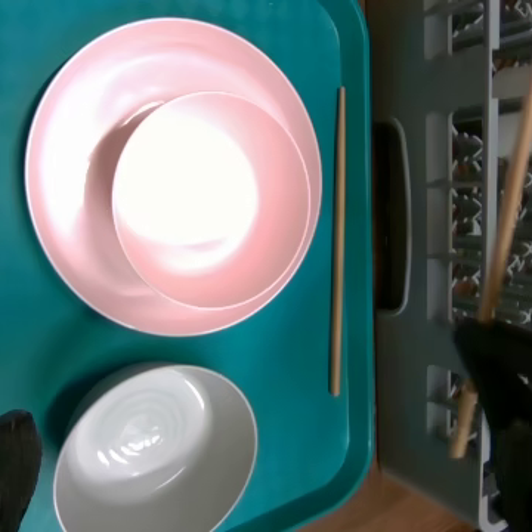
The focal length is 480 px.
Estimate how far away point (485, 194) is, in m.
0.311
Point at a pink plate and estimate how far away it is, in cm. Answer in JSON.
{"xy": [158, 59], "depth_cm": 28.0}
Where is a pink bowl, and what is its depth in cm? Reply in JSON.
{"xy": [212, 201], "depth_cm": 31.1}
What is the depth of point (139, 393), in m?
0.303
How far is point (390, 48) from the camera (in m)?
0.356
